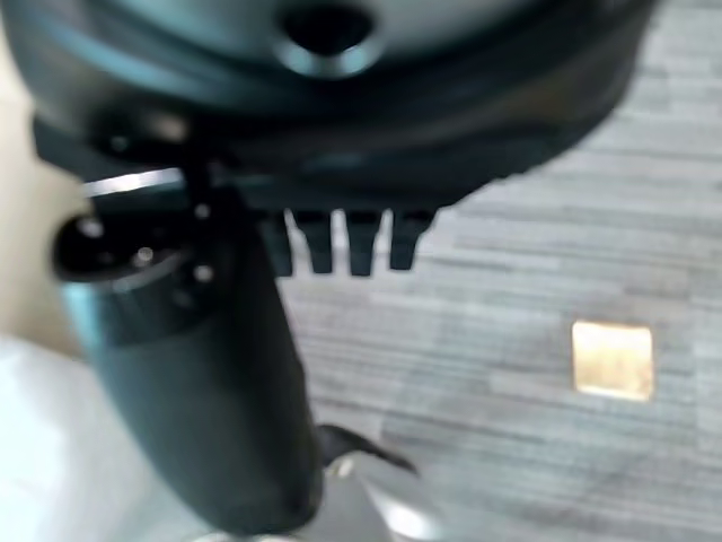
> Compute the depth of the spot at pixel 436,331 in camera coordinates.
55.8 centimetres
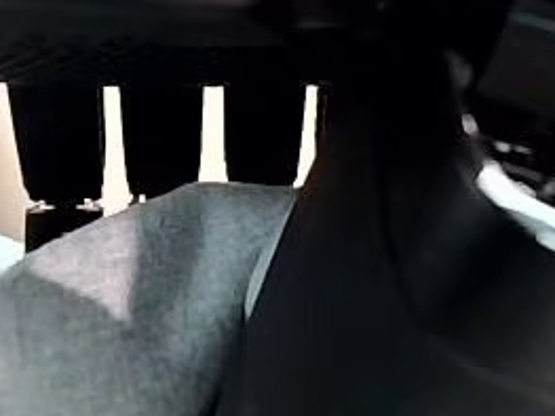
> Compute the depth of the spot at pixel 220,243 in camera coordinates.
8.5 centimetres
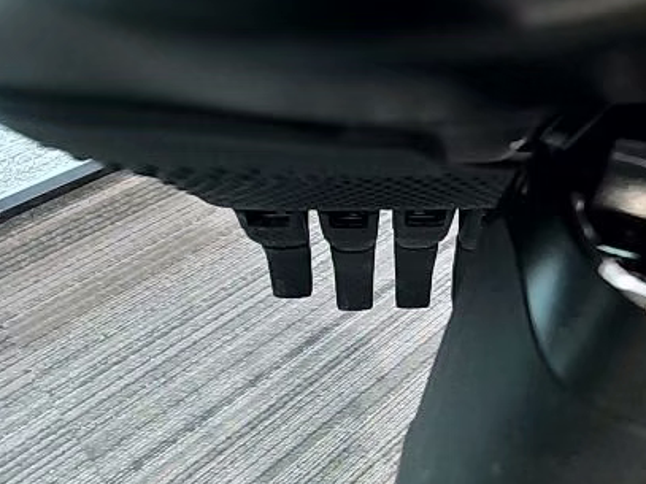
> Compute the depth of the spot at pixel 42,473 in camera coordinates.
50.5 centimetres
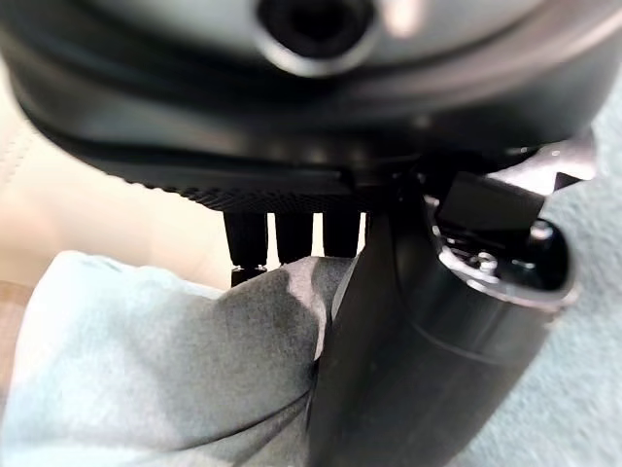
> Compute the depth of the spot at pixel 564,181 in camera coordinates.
6.1 centimetres
